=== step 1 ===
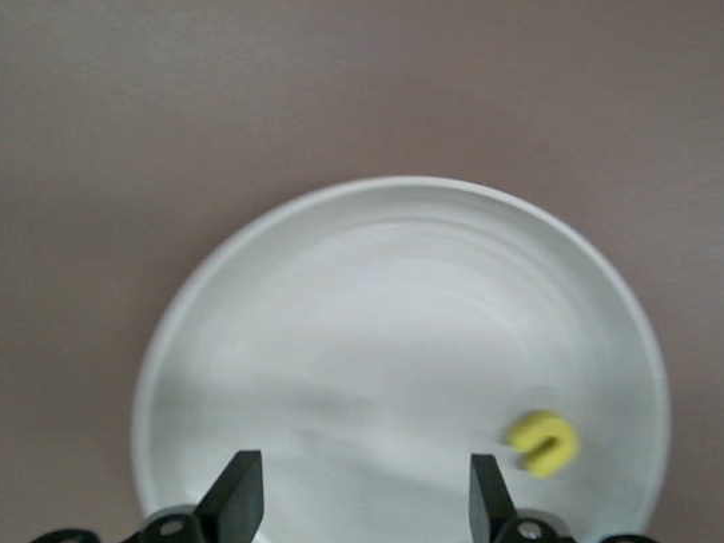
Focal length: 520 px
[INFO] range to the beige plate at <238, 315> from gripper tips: 0.079 m
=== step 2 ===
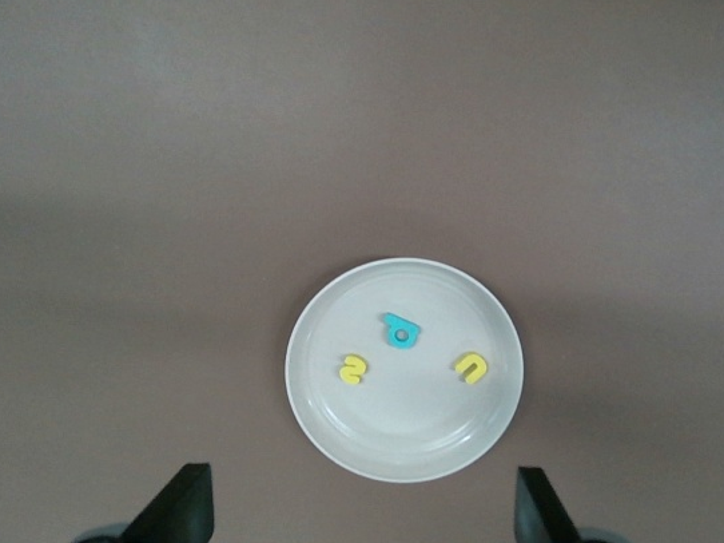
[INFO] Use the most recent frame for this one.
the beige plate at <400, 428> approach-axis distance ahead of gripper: 0.289 m
